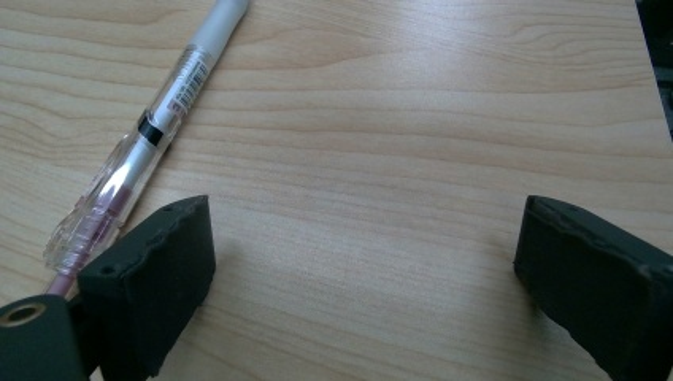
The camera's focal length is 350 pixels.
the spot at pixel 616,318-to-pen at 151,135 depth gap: 4.9 cm.
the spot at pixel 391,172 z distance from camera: 11.4 cm.
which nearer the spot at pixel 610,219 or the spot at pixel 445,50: The spot at pixel 610,219.
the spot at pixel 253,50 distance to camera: 14.1 cm.
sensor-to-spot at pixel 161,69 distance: 13.6 cm.
